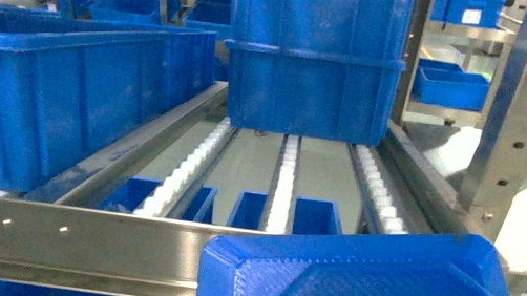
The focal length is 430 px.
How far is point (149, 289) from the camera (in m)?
0.446
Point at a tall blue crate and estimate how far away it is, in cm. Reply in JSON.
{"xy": [318, 44], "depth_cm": 79.3}
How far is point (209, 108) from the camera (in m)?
1.025
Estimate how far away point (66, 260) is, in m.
0.433
